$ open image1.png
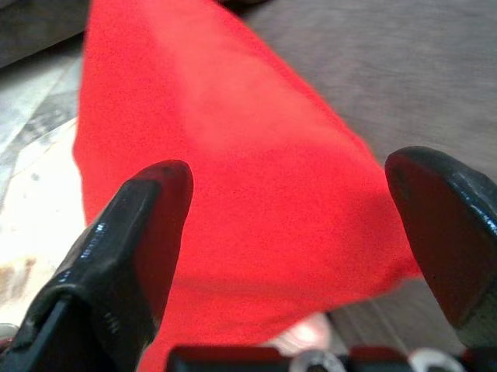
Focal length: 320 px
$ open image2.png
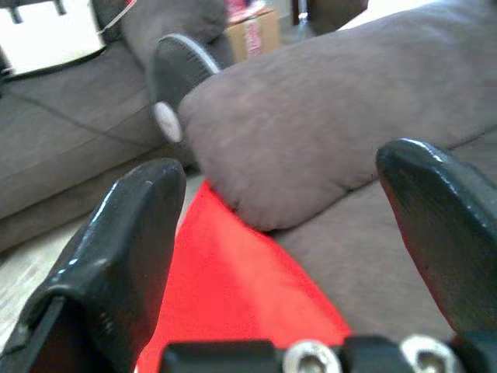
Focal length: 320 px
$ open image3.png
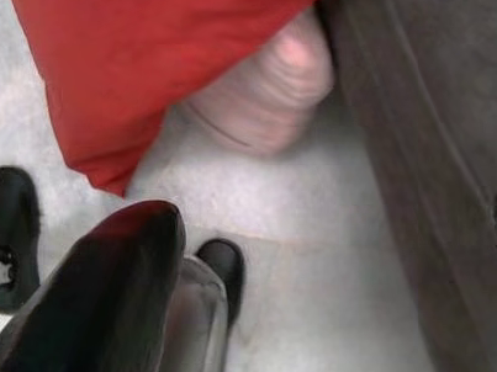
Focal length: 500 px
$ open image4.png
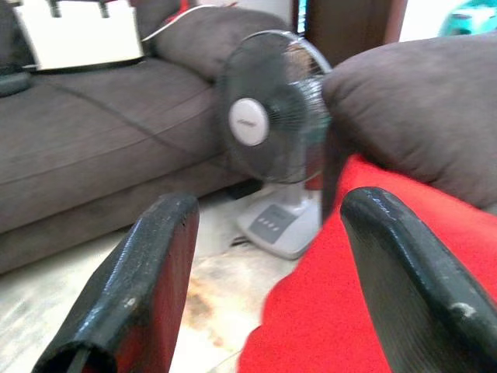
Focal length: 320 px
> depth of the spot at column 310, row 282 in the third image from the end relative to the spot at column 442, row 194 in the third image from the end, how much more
31.3 cm
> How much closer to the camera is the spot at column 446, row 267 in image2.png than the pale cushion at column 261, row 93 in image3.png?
35.2 cm
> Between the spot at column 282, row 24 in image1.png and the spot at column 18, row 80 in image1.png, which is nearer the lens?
the spot at column 282, row 24 in image1.png
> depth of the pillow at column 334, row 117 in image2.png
43.4 cm
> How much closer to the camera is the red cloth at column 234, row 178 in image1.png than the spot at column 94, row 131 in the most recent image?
56.6 cm
